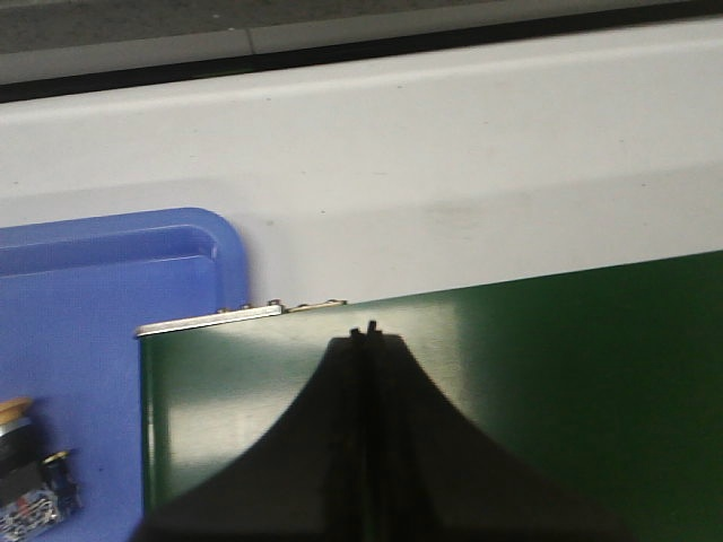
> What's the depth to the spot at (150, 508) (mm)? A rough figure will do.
274
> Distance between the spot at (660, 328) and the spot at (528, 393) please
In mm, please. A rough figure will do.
78
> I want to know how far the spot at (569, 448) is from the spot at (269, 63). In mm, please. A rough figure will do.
322
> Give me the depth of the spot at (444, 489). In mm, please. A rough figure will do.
63
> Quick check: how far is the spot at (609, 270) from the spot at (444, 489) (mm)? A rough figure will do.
267
